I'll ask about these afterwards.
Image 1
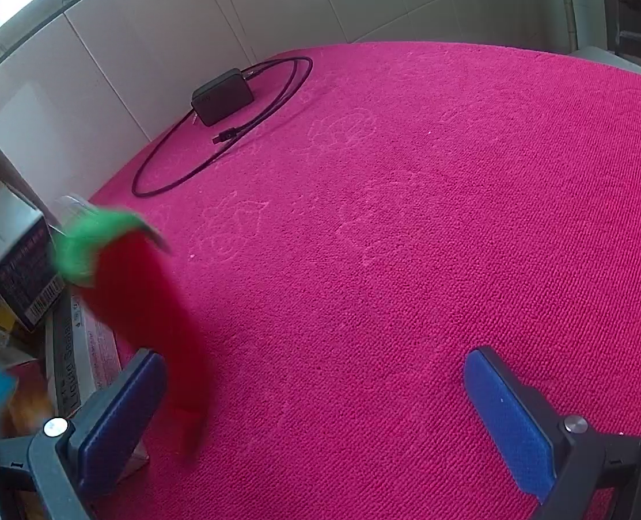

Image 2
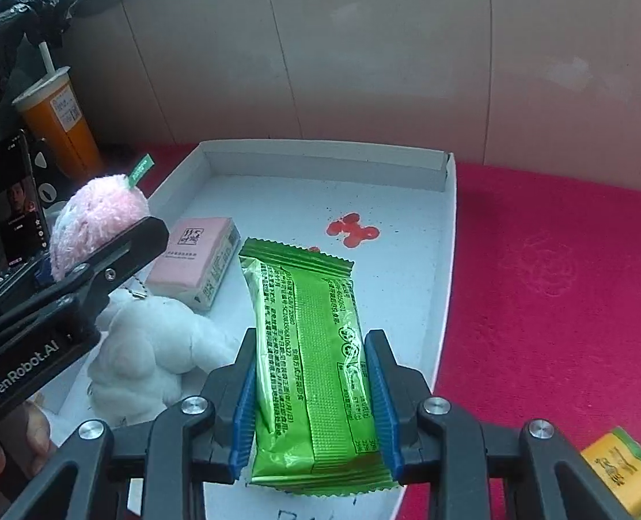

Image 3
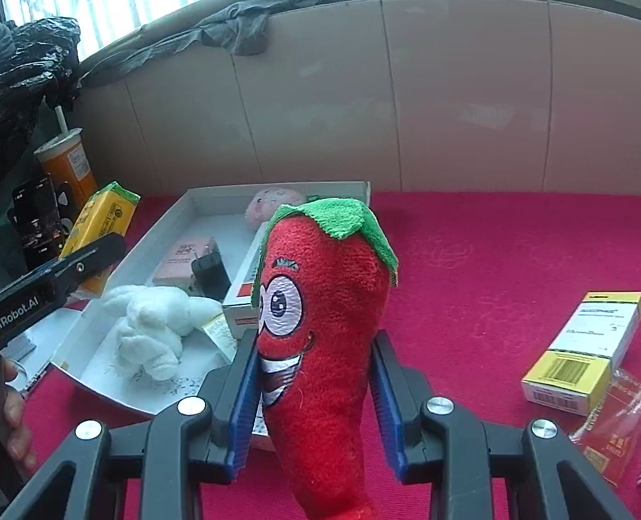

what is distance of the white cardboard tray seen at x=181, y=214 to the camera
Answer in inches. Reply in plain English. The white cardboard tray seen at x=181, y=214 sits about 17.9 in away.
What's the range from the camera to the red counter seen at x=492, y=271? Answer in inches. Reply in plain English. 12.4 in or so.
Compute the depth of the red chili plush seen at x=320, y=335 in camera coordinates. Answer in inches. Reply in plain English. Roughly 3.8 in.
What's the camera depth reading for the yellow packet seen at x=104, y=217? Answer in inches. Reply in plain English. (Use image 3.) It's roughly 7.9 in from the lens.
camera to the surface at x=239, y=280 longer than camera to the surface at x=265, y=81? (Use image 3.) no
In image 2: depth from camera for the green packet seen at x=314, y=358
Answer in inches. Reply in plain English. Roughly 4.1 in from the viewpoint.
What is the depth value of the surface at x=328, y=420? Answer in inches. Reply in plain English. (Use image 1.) Roughly 5.0 in from the viewpoint.
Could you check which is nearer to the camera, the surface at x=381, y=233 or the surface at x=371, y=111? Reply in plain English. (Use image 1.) Looks like the surface at x=381, y=233.
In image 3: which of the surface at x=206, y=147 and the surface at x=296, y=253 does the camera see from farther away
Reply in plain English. I think the surface at x=206, y=147.
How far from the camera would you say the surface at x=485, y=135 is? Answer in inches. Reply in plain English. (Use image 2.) The surface at x=485, y=135 sits about 11.9 in away.
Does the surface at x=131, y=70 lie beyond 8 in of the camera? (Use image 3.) yes
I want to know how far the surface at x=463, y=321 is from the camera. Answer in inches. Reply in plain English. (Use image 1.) 5.1 in.
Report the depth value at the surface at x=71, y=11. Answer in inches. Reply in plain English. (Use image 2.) 11.7 in from the camera.
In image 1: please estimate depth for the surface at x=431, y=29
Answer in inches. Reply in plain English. Roughly 27.7 in.
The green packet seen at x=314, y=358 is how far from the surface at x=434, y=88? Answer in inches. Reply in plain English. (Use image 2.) Just about 11.1 in.
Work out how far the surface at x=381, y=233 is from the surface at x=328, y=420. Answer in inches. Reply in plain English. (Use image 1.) Approximately 3.7 in.
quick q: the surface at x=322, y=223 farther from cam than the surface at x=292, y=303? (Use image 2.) yes
